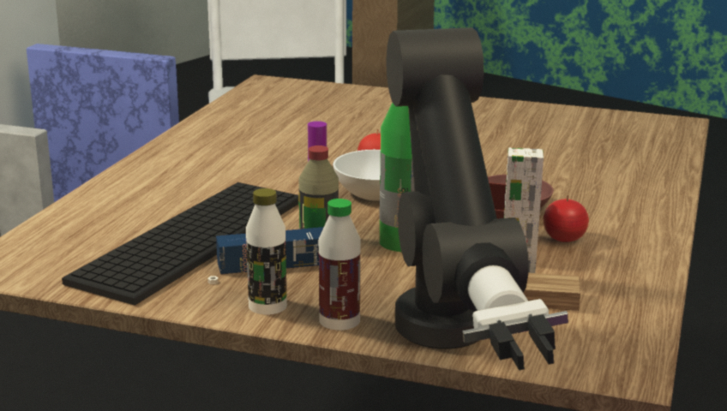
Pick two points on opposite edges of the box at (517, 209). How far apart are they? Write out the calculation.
Real size ≈ 4.7 cm
Endpoints: (505, 209), (539, 211)
Apparent size = √((539 - 505)² + (211 - 209)²) = 34 px
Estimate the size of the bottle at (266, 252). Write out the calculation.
Real size ≈ 17.1 cm
Endpoints: (265, 188), (267, 313)
Apparent size = √((267 - 265)² + (313 - 188)²) = 125 px
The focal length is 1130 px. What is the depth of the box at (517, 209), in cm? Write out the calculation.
Distance from the camera = focal length · real size / apparent size = 1130 · 4.7 / 34 = 156.2 cm
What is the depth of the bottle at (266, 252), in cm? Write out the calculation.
Distance from the camera = focal length · real size / apparent size = 1130 · 17.1 / 125 = 154.6 cm
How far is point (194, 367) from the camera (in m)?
2.827
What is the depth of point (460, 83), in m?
1.397
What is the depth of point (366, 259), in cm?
168.1
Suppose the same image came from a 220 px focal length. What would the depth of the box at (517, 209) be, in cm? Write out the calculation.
Distance from the camera = focal length · real size / apparent size = 220 · 4.7 / 34 = 30.4 cm
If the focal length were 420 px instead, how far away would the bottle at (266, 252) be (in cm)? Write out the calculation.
Distance from the camera = focal length · real size / apparent size = 420 · 17.1 / 125 = 57.5 cm
